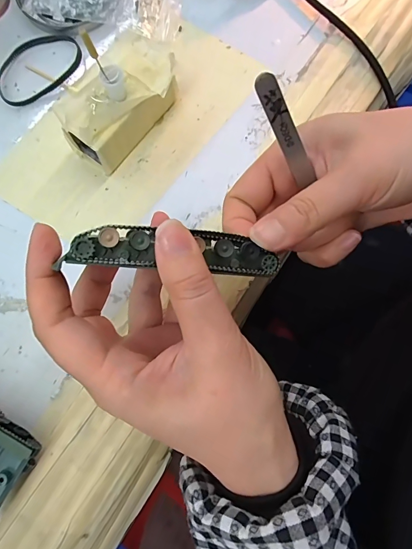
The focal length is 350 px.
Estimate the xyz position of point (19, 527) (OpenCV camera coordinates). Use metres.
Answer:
(-0.101, 0.137, 0.195)

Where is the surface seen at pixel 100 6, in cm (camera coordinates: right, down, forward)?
(-8.1, -20.4, 26.3)

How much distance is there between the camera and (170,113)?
0.257 metres

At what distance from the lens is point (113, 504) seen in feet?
0.666

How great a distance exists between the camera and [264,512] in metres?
0.150

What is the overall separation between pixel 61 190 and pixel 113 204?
0.129 feet

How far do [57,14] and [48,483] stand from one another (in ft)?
1.076

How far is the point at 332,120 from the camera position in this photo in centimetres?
16.8

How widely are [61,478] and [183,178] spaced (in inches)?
7.84

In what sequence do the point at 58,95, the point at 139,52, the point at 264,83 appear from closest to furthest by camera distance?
the point at 264,83 < the point at 139,52 < the point at 58,95

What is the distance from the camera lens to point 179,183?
0.246 m

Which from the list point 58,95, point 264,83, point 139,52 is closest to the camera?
point 264,83

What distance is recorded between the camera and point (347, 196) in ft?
0.506

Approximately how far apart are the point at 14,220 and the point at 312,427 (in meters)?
0.226

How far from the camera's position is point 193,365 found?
14.4cm

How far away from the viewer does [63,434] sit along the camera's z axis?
0.207 metres

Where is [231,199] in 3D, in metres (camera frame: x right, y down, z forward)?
(0.014, -0.041, 0.190)

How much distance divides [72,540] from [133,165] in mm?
229

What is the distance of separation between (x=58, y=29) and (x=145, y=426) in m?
0.294

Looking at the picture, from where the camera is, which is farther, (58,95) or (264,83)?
(58,95)

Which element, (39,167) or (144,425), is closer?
(144,425)

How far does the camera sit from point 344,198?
155mm

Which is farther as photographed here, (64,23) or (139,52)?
(64,23)
